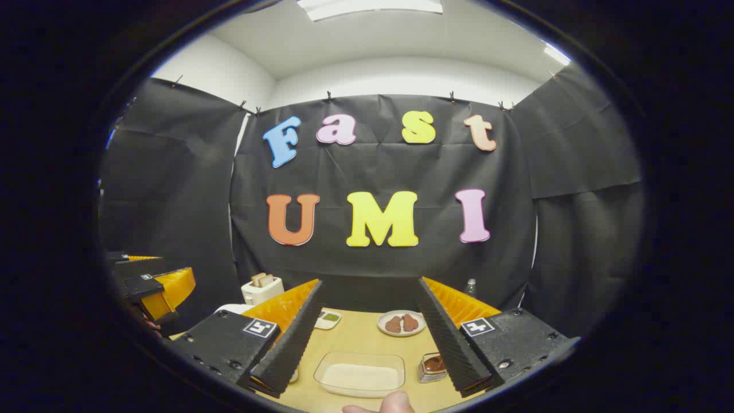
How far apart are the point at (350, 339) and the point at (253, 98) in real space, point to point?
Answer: Approximately 2.047 m
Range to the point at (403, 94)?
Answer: Approximately 1.007 m
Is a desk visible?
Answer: Yes
